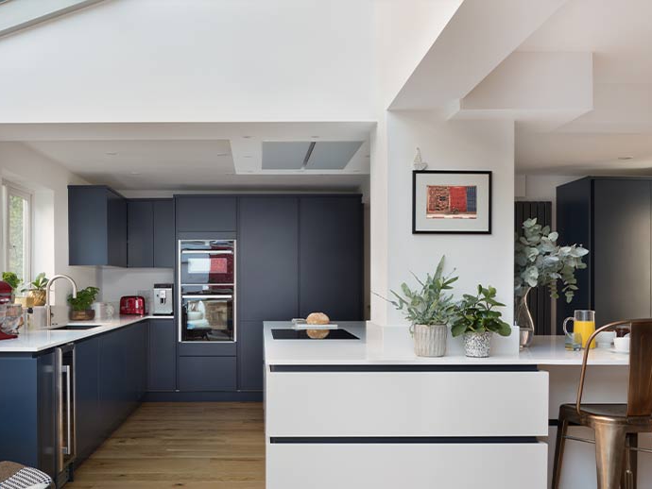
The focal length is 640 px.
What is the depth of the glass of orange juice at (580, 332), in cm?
341.0
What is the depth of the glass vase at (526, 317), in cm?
334.8
